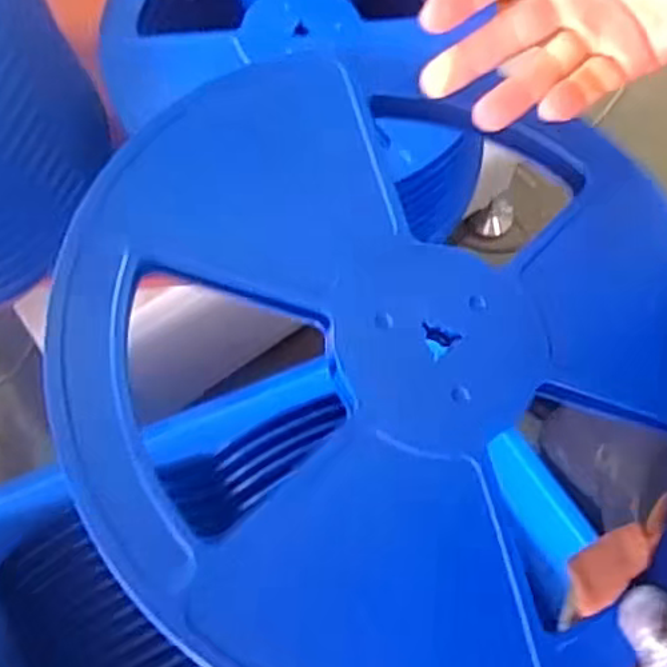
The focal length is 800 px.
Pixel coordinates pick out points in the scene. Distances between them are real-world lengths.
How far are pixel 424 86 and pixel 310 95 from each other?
5.8 centimetres

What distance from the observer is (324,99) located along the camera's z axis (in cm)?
40.2

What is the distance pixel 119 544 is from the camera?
1.003 ft

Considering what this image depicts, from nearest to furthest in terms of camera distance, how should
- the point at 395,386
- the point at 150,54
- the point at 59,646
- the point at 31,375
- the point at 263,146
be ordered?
1. the point at 395,386
2. the point at 263,146
3. the point at 150,54
4. the point at 59,646
5. the point at 31,375

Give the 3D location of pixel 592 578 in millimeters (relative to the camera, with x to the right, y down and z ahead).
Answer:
(111, 105, 334)

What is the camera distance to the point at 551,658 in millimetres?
325

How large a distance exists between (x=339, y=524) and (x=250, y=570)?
0.136ft

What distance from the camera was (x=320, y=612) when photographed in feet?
1.031

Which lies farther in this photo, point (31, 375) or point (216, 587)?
point (31, 375)

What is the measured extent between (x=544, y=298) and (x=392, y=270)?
0.252 feet

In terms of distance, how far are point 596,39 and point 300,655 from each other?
0.297 metres

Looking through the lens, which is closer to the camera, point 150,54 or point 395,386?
point 395,386

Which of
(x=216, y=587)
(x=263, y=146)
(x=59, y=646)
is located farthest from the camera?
(x=59, y=646)

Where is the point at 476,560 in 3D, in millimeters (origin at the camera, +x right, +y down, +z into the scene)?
(62, 98, 340)

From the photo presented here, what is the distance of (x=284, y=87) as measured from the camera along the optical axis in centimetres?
40.0

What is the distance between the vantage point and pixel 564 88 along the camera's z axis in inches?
13.72

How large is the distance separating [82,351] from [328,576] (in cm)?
13.4

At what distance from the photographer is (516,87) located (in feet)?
1.181

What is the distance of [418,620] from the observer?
1.065 feet

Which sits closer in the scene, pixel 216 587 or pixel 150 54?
pixel 216 587

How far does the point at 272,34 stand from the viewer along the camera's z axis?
67.4 centimetres

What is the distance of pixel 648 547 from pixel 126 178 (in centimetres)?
28.0

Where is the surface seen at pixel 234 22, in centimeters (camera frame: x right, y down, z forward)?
(-9.0, -28.7, 75.5)
